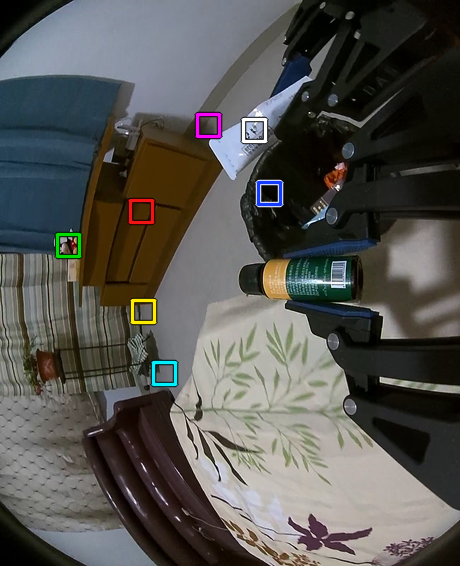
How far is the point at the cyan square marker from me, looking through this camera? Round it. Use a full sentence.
The camera is separated from the point at the cyan square marker by 69 inches.
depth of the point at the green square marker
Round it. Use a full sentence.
The camera is separated from the point at the green square marker by 45 inches.
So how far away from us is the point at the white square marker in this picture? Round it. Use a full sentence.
From where the picture was taken, the point at the white square marker is about 5 inches away.
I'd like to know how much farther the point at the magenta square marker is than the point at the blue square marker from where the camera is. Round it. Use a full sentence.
Compared with the point at the blue square marker, the point at the magenta square marker is farther from the lens by 36 inches.
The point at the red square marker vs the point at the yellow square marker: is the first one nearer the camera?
Yes.
